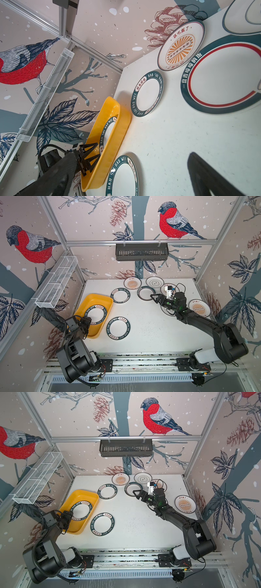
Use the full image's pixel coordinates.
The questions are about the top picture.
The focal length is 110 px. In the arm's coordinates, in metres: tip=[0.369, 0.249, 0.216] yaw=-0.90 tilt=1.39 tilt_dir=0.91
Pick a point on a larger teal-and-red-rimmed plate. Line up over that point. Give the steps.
Larger teal-and-red-rimmed plate: at (230, 75)
Going straight down, the gripper lands at: (230, 185)
Offset right in the image ≈ 0.098 m
Offset up in the image ≈ 0.161 m
Image right, in the arm's axes = (cos(yaw), sin(yaw)) = (cos(-0.90), sin(-0.90)) = (0.622, -0.783)
Image up, in the arm's axes = (-sin(yaw), cos(yaw)) = (0.783, 0.622)
Move = offset right × image right + offset up × image up = 0.098 × (0.622, -0.783) + 0.161 × (0.783, 0.622) = (0.187, 0.023) m
Goal = tip + move = (0.369, 0.249) + (0.187, 0.023) = (0.556, 0.272) m
Distance to move = √(0.187² + 0.023²) = 0.188 m
Lined up to begin with (within 0.02 m)? 0.188 ≥ 0.02, so no
